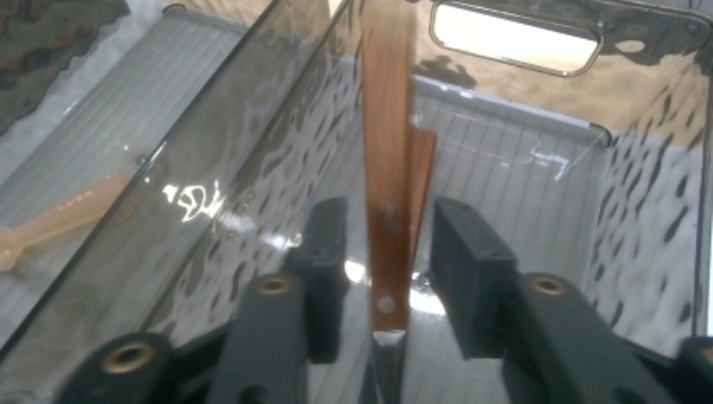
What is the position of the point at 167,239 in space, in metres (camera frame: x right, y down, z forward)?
(-0.084, 0.017, 0.161)

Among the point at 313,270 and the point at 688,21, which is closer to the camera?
the point at 313,270

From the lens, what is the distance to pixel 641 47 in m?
0.17

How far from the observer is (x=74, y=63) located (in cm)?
25.7

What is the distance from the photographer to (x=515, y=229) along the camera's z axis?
0.647 feet

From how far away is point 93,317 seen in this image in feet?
0.45

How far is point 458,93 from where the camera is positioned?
0.24 meters

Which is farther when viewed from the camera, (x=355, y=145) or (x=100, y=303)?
(x=355, y=145)

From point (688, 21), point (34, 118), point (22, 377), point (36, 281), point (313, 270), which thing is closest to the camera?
point (313, 270)

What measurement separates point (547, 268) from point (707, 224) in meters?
0.08

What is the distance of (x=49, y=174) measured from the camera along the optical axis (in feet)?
0.75

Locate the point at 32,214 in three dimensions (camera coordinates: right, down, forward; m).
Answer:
(-0.193, 0.007, 0.217)

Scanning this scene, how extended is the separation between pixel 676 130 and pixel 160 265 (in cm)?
22.6

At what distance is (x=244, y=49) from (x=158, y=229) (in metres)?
0.09

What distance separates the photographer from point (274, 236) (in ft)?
0.58

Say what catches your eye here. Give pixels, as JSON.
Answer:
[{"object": "wooden-handled knife", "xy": [387, 169]}]

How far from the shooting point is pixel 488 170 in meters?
0.21

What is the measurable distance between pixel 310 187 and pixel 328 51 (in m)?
0.07
